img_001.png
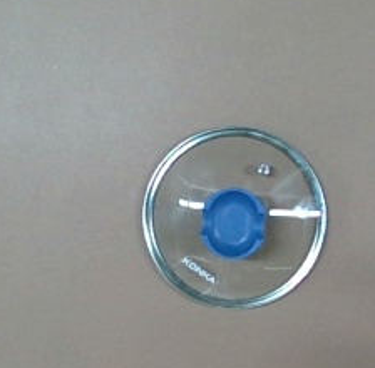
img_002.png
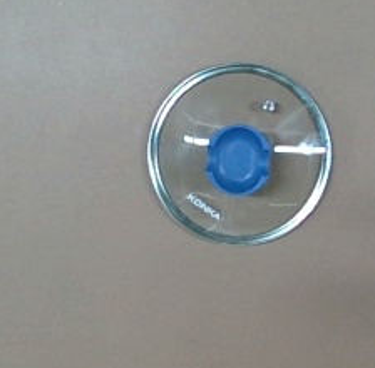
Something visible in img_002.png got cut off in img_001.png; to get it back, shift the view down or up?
Down.
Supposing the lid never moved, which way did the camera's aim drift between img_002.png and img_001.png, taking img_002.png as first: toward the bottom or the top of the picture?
The top.
